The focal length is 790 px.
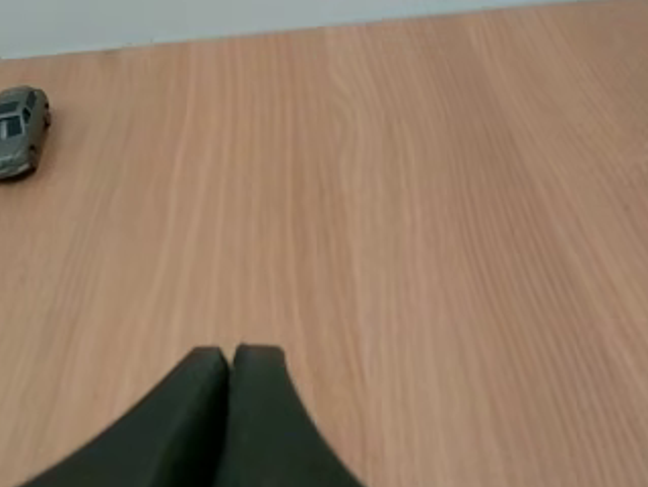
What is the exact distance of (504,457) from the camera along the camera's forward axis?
247mm

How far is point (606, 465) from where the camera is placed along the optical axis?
242 mm

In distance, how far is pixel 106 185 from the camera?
14.55 inches

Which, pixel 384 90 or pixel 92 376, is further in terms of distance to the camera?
pixel 384 90

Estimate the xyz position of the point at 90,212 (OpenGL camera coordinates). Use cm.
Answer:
(-10.6, 1.5, -35.6)

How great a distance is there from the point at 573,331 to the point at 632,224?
0.217 feet

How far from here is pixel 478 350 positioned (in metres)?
0.279

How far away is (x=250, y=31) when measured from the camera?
1.562 ft

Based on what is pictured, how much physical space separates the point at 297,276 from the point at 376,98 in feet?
0.442

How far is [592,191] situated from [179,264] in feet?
0.581

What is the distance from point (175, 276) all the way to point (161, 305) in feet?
0.052

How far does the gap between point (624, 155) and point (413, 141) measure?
9.6 centimetres

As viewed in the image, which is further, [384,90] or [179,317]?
[384,90]

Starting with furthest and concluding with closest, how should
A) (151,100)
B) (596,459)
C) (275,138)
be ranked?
(151,100)
(275,138)
(596,459)

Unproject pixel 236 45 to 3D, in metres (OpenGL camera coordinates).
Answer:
(-0.053, 0.120, -0.467)

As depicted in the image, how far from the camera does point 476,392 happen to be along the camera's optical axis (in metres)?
0.265

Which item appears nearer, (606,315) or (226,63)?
(606,315)

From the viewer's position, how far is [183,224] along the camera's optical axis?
1.128ft

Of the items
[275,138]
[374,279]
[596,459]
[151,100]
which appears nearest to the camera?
[596,459]

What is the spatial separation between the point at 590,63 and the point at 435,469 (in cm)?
26.1

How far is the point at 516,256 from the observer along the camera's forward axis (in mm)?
311

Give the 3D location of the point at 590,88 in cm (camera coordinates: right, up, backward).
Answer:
(13.7, 8.0, -39.8)

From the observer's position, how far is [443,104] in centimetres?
39.8
